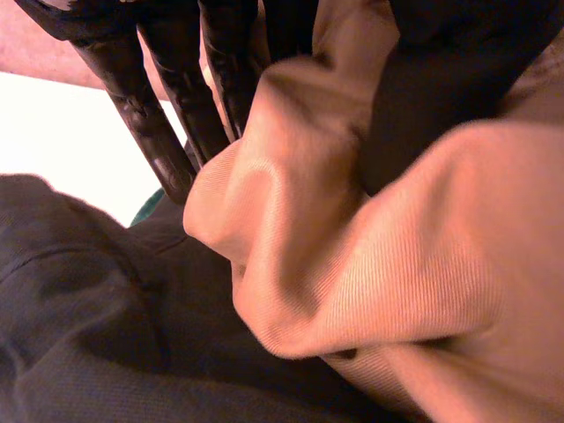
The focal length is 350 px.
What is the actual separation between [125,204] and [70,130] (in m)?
0.127

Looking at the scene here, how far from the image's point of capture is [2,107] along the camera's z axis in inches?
17.53

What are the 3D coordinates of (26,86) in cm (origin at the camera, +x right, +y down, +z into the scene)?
(-34.9, -17.4, 46.7)

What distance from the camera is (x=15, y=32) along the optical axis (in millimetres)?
451

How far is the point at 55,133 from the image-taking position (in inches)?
17.64

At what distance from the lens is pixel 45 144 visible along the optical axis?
1.439ft

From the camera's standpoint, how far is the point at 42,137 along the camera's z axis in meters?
0.441

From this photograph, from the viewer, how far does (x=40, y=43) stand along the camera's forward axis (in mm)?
463

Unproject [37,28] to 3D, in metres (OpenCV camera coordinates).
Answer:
(-0.323, -0.245, 0.452)

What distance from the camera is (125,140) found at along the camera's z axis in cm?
46.6

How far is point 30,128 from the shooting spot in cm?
44.4

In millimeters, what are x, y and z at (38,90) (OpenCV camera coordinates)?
(-335, -170, 469)

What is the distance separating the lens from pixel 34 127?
1.462 ft
